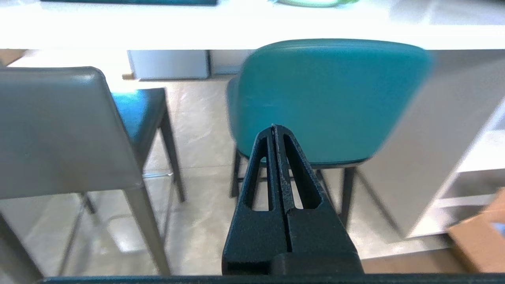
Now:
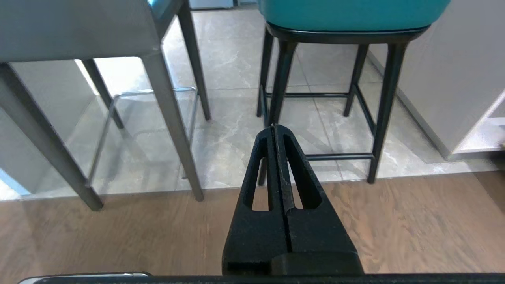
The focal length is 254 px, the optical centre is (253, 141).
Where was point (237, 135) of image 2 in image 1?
[212, 218]
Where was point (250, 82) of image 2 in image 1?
[223, 158]
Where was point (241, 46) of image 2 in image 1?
[215, 119]
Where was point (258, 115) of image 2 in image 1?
[231, 195]
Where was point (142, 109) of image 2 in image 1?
[115, 190]
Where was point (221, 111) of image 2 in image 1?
[196, 191]
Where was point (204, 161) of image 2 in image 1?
[178, 250]
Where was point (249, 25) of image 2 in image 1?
[222, 97]
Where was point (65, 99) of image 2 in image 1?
hidden
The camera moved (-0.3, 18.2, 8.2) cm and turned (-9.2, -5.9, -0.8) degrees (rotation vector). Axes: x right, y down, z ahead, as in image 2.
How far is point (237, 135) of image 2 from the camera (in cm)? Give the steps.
In image 1: (212, 218)
Lens distortion: small
Corrected for the turn = (212, 218) rotated by (9.2, 5.9, 0.8) degrees = (239, 174)
Disparity in y = 174 − 135 = 39 px
Pixels from centre = 174 − 141 = 33 px
Depth = (focal length × move down − pixels from centre × move ahead) / disparity = (254 × 18.2 − 33 × 8.2) / 39 = (4622.8 − 270.6) / 39 = 4352.2 / 39 = 111.6 cm
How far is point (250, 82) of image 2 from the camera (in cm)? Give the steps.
In image 1: (223, 158)
Lens distortion: small
Corrected for the turn = (223, 158) rotated by (9.2, 5.9, 0.8) degrees = (249, 117)
Disparity in y = 117 − 82 = 35 px
Pixels from centre = 117 − 141 = -24 px
Depth = (focal length × move down − pixels from centre × move ahead) / disparity = (254 × 18.2 − (-24) × 8.2) / 35 = (4622.8 − (-196.8)) / 35 = 4819.6 / 35 = 137.7 cm
